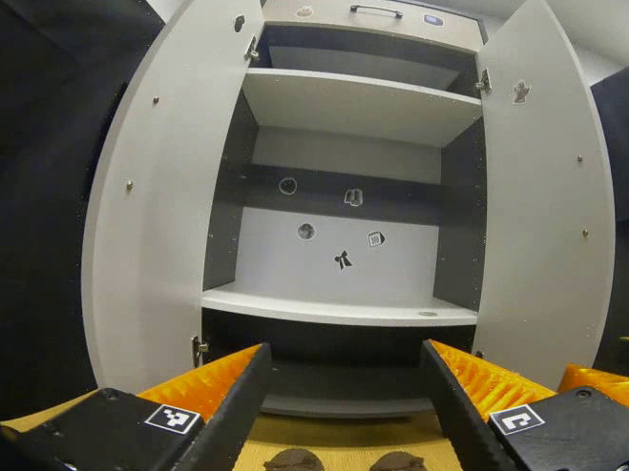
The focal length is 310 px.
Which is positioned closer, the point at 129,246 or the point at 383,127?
the point at 129,246

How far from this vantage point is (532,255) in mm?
340

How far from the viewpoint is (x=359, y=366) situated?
2.155 ft

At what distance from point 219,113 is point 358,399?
0.62 metres

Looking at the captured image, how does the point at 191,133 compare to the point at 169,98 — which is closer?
the point at 169,98

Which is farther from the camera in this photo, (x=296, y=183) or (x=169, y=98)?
(x=296, y=183)

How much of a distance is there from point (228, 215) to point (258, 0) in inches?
21.35

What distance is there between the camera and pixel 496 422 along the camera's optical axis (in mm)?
63

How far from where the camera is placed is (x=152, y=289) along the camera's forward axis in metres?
0.32

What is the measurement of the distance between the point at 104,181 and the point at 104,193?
1.1 centimetres

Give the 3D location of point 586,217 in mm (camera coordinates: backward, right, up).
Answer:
(-233, 293, 14)

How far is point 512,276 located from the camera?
387 millimetres

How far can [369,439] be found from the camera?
0.49 m

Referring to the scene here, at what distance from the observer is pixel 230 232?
2.331 feet

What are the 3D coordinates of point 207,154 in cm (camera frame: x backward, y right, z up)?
(-45.0, -17.3, 14.1)

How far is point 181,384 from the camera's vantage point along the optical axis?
10.6 centimetres

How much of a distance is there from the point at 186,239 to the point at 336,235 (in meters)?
0.44
